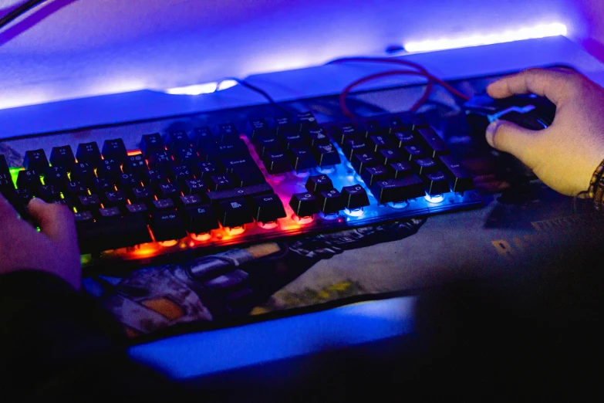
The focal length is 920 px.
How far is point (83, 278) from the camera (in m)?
0.88
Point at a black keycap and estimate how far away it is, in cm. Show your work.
Position in the image: (113, 233)
Edges: (78, 238), (147, 228)
Size in the image = √((147 − 78)² + (238 − 228)²) = 70 px
Physical size ≈ 6.8 cm
Distance = focal length × physical size / size in the image = 920 × 6.8 / 70 = 89.4 cm
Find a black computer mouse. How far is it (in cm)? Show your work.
Position in the image: (510, 111)
Edges: (465, 111), (555, 111)
Size in the image = 555 − 465 = 90 px
Physical size ≈ 10.6 cm
Distance = focal length × physical size / size in the image = 920 × 10.6 / 90 = 108.4 cm
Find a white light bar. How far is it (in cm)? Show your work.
Position in the image: (488, 38)
Edges: (405, 49), (565, 28)
Size in the image = √((565 − 405)² + (49 − 28)²) = 161 px
Physical size ≈ 23.0 cm
Distance = focal length × physical size / size in the image = 920 × 23.0 / 161 = 131.4 cm
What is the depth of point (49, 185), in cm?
91.9
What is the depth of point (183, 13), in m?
1.15
